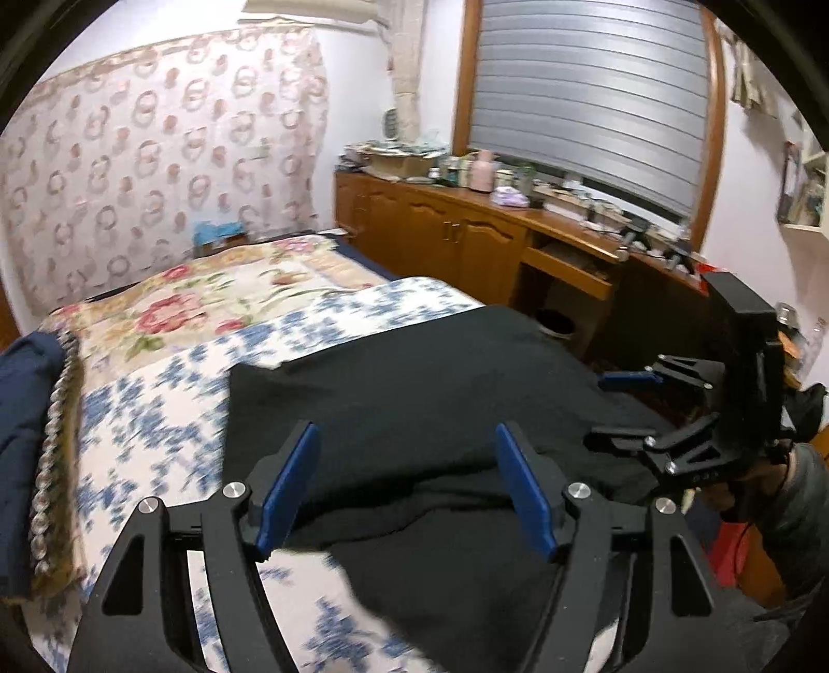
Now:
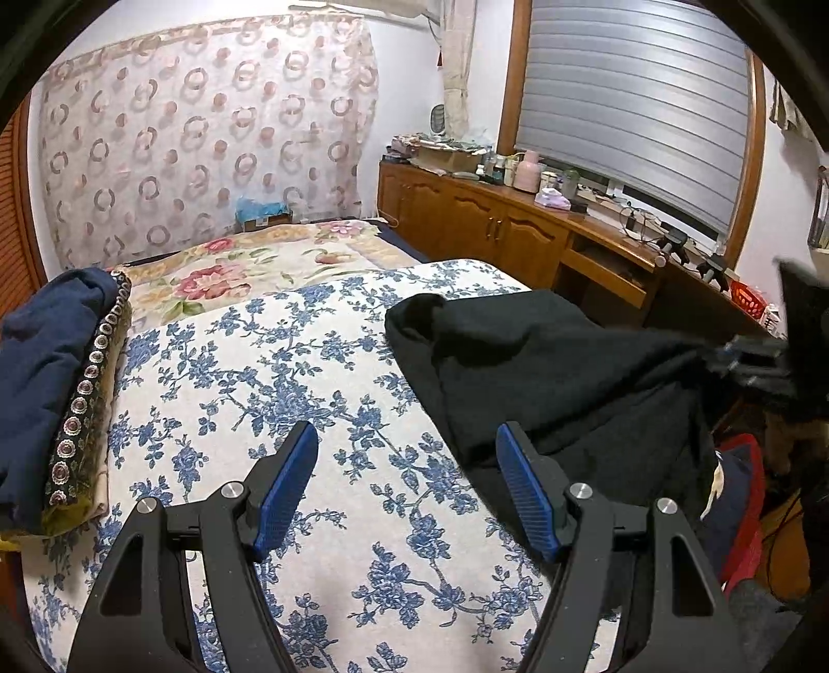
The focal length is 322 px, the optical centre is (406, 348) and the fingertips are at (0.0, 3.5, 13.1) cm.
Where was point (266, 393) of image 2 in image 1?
[210, 451]
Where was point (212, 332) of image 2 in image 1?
[157, 386]
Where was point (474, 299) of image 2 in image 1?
[421, 325]
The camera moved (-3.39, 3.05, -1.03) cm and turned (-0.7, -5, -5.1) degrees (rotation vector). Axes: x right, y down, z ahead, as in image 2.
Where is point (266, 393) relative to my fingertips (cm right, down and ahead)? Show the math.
Match in image 1: (210, 451)
Lens distortion: too large to triangulate
Estimated depth ≈ 23.9 cm
Right of the camera ≈ -11.2 cm
Down from the camera ≈ 3.6 cm
From the fingertips = (right, down, depth) - fingertips = (-11.2, 3.6, 23.9) - (0.0, 3.5, 13.1) = (-11.2, 0.1, 10.8) cm
Would the fingertips close on that exact spot? no
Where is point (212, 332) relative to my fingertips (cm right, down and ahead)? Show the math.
Match in image 1: (157, 386)
Lens distortion: too large to triangulate
Estimated depth ≈ 29.1 cm
Right of the camera ≈ -20.3 cm
Down from the camera ≈ -1.7 cm
From the fingertips = (right, down, depth) - fingertips = (-20.3, -1.7, 29.1) - (0.0, 3.5, 13.1) = (-20.3, -5.2, 16.0) cm
Would the fingertips close on that exact spot? no
